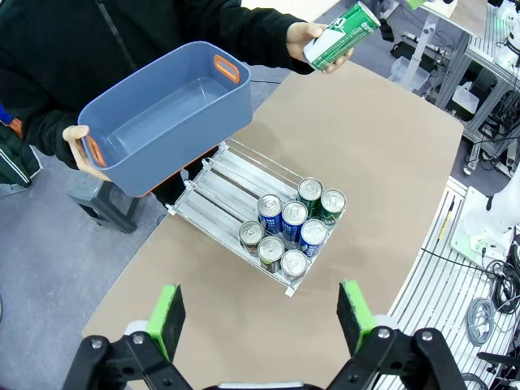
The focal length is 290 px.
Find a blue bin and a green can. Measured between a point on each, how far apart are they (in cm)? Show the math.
Blue bin: at (187, 101), depth ≈ 54.7 cm
Green can: at (333, 203), depth ≈ 57.5 cm
Offset across the image ≈ 35.5 cm
Depth offset = 57.5 - 54.7 = 2.8 cm
Distance = √(offset across the image² + depth offset²) = √(35.5² + 2.8²) = 35.6 cm
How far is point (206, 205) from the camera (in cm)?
74.1
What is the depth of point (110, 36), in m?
0.477
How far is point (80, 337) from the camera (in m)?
1.412
